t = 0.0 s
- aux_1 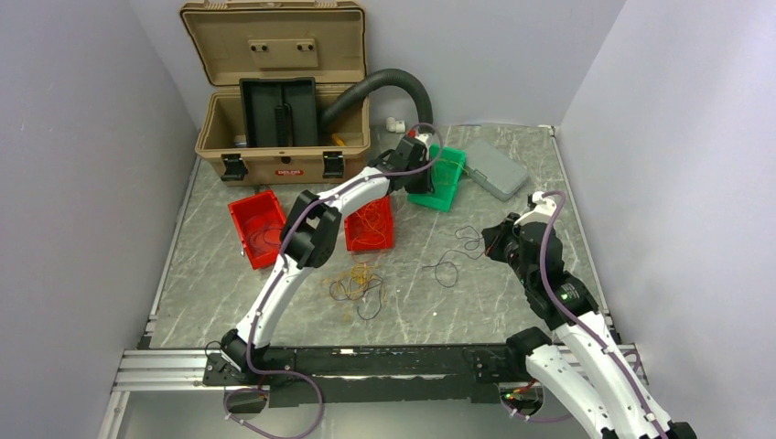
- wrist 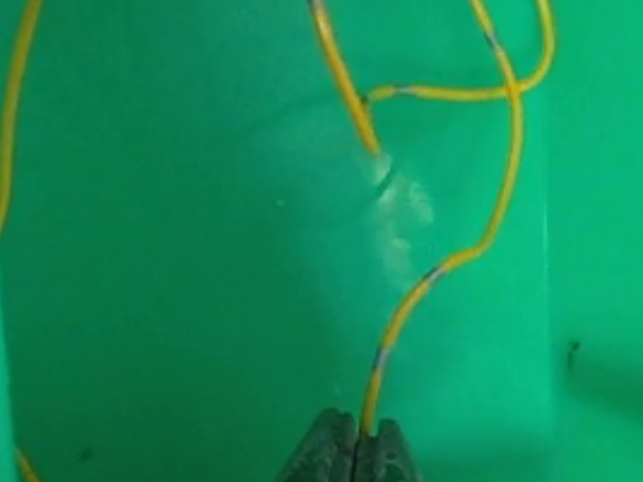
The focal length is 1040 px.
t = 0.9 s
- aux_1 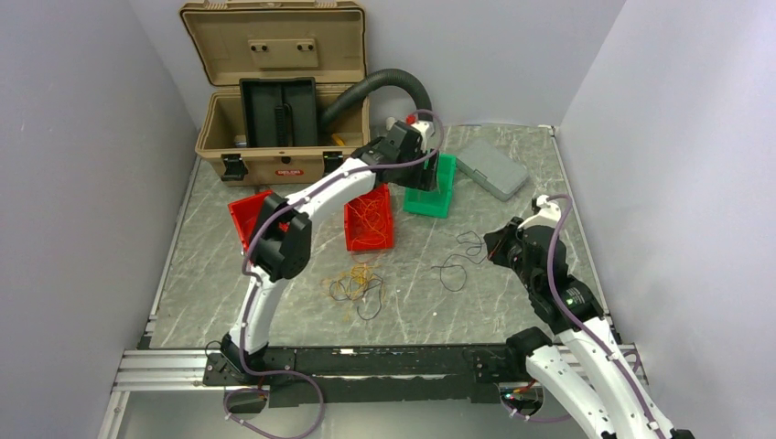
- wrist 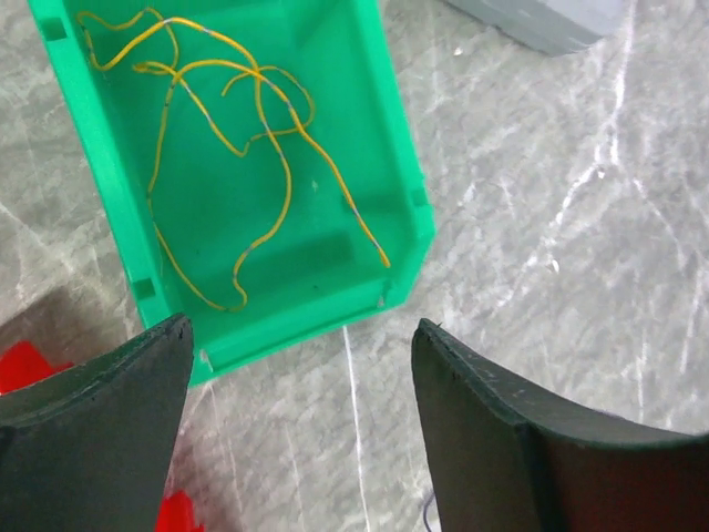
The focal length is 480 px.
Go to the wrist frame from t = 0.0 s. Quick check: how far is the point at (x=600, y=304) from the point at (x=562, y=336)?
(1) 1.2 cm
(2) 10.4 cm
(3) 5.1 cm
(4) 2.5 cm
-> 1
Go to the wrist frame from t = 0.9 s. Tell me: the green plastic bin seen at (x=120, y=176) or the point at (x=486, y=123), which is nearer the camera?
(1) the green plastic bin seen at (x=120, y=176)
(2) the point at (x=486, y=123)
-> 1
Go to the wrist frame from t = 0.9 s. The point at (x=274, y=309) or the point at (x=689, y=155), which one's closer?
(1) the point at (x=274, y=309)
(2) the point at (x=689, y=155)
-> 1
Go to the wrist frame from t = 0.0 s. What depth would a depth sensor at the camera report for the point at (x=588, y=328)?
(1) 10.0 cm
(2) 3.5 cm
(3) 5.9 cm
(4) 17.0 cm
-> 4
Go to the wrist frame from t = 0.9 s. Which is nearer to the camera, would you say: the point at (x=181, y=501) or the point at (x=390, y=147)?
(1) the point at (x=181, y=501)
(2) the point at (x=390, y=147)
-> 2
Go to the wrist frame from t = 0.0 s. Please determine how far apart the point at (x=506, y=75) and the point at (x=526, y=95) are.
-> 0.5 cm.
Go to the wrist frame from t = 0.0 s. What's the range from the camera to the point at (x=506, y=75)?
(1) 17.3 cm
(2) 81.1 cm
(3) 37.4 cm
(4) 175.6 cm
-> 1
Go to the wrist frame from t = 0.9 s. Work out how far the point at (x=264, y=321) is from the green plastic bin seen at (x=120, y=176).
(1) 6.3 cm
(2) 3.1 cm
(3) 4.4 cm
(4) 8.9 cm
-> 4
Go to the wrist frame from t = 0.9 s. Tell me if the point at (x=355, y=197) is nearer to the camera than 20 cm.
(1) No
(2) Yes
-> 1
